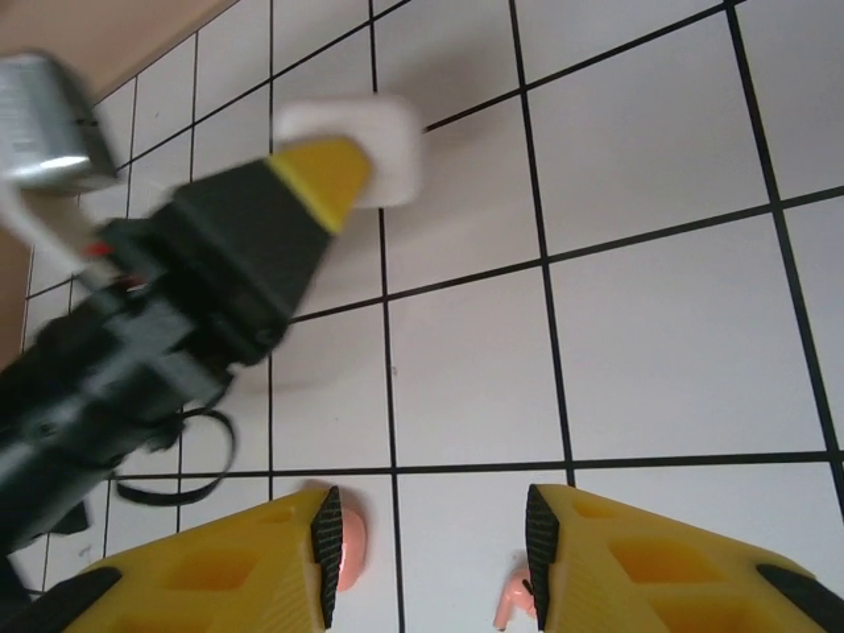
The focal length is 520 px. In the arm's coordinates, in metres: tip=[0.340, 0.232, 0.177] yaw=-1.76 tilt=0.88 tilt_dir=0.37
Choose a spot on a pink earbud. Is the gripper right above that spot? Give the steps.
Pink earbud: pixel (517, 594)
Where the gripper would land: (635, 474)
Gap right in the image ≈ -0.057 m
Gap up in the image ≈ -0.054 m
Image right, in the arm's axes = (cos(yaw), sin(yaw)) = (cos(-1.76), sin(-1.76)) = (-0.188, -0.982)
Image up, in the arm's axes = (-sin(yaw), cos(yaw)) = (0.982, -0.188)
Move = gap right × image right + gap up × image up = -0.057 × (-0.188, -0.982) + (-0.054) × (0.982, -0.188) = (-0.042, 0.066) m
New position = tip + move = (0.340, 0.232) + (-0.042, 0.066) = (0.298, 0.298) m
Distance to move = √((-0.042)² + 0.066²) = 0.078 m
Lined up (within 0.02 m)? 0.078 ≥ 0.02, so no
